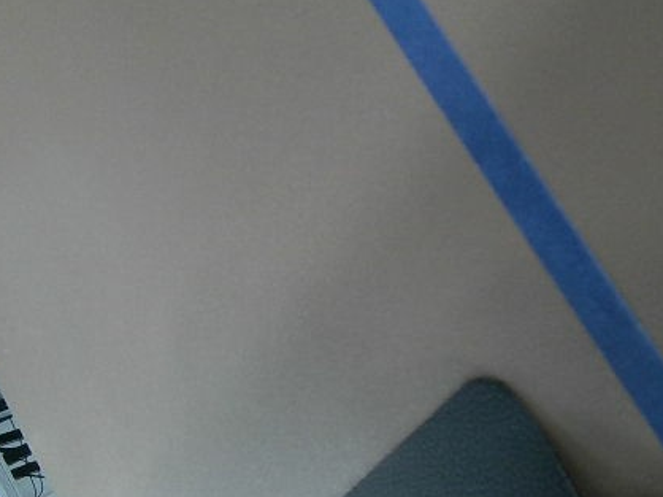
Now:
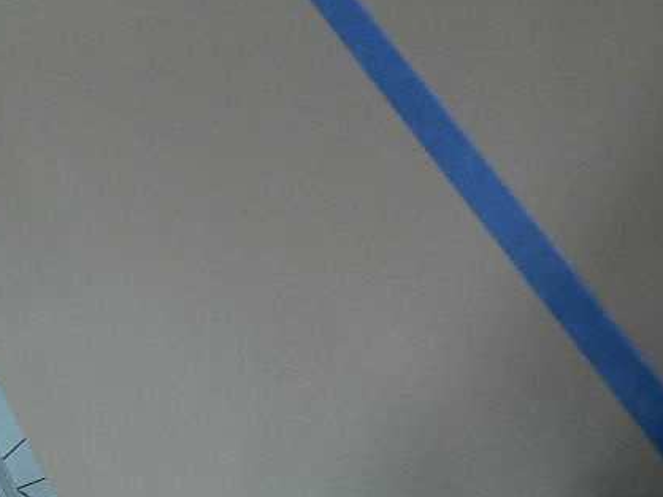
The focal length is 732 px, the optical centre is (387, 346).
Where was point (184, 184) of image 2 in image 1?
[109, 23]
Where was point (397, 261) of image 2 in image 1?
[322, 104]
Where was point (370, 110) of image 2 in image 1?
out of view
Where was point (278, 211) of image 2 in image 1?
[204, 51]
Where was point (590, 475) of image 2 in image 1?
[500, 326]
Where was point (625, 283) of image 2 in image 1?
[543, 122]
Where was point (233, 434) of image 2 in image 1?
[161, 296]
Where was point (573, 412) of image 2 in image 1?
[486, 261]
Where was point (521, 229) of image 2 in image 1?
[445, 65]
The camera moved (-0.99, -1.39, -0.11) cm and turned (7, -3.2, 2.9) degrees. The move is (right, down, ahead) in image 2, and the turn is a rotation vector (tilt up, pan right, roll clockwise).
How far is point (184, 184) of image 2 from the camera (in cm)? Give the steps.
Match in image 1: (109, 23)
Lens distortion: small
With the camera's turn undone = (109, 23) rotated by (-7, 3.2, -2.9) degrees = (153, 142)
Shift in y = 142 - 184 = -42 px
Pixels from centre = 142 - 346 = -204 px
Depth = (focal length × move down - pixels from centre × move ahead) / shift = (732 × (-1.39) - (-204) × (-0.11)) / (-42) = (-1017.48 - 22.44) / (-42) = -1039.92 / (-42) = 24.8 cm
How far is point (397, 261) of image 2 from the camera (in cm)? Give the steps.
Match in image 1: (322, 104)
Lens distortion: small
With the camera's turn undone = (322, 104) rotated by (-7, 3.2, -2.9) degrees = (355, 203)
Shift in y = 203 - 261 = -58 px
Pixels from centre = 203 - 346 = -143 px
Depth = (focal length × move down - pixels from centre × move ahead) / shift = (732 × (-1.39) - (-143) × (-0.11)) / (-58) = (-1017.48 - 15.73) / (-58) = -1033.21 / (-58) = 17.8 cm
